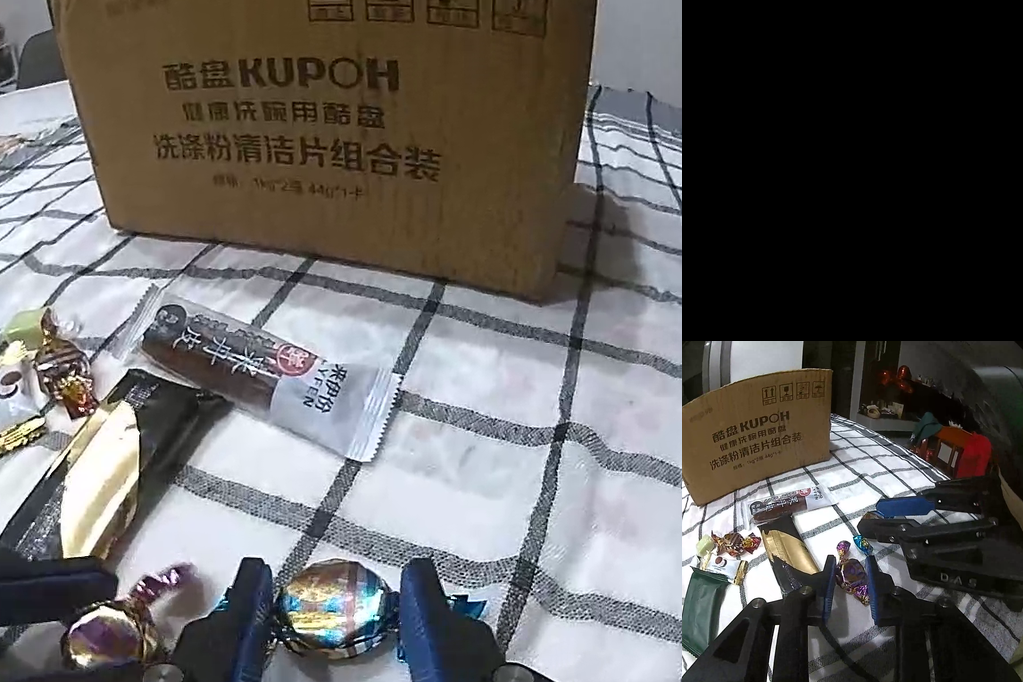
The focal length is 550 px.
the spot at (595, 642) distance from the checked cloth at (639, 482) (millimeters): 56
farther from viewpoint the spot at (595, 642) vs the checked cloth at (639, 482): checked cloth at (639, 482)
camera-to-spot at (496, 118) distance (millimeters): 174
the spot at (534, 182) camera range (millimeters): 183
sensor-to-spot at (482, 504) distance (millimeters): 148
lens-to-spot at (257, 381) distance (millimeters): 175
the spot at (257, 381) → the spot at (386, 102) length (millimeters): 109
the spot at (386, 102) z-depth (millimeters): 186
